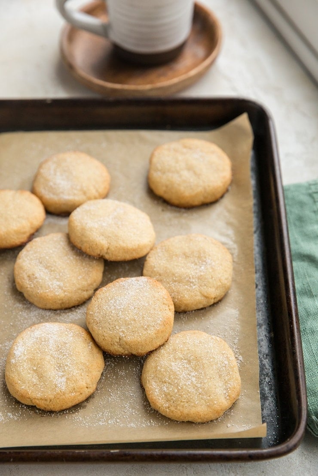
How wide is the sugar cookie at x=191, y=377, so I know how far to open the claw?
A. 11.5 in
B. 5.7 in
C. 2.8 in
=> C. 2.8 in
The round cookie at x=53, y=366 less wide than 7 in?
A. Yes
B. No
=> A. Yes
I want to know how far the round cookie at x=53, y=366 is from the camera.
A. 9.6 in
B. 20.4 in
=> B. 20.4 in
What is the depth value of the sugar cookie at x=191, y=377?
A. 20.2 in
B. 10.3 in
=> A. 20.2 in
